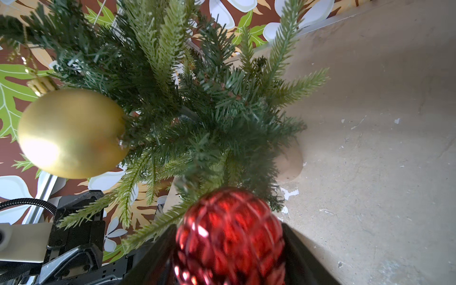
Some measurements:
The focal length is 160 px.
Input: After an up-down flip of the picture, where would the shiny gold ornament seen at (72, 125) sit relative to the faceted red ornament seen at (230, 241): left or right?
Output: left
Input: In a pixel editor, which arrow, left or right, would you hold to drag a marker placed on the shiny gold ornament seen at (72, 125) over to the faceted red ornament seen at (230, 241)?
Output: right
